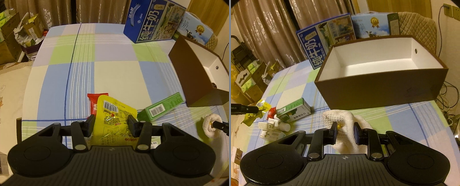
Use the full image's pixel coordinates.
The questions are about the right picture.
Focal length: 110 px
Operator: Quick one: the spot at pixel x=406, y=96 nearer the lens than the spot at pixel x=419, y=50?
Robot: Yes.
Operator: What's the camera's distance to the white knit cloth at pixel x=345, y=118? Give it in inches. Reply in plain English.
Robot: Around 5.3 inches.
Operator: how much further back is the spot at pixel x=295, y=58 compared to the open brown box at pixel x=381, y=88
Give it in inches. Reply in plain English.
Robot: Approximately 51.5 inches.
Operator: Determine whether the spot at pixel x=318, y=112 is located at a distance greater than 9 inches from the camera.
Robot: Yes.
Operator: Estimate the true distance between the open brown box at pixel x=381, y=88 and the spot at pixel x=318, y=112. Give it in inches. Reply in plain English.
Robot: Approximately 8.4 inches.
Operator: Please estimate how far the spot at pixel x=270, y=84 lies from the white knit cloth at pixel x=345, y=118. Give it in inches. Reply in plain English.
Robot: 28.5 inches or so.
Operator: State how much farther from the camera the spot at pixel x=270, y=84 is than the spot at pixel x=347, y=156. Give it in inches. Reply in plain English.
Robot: 22.0 inches more distance.
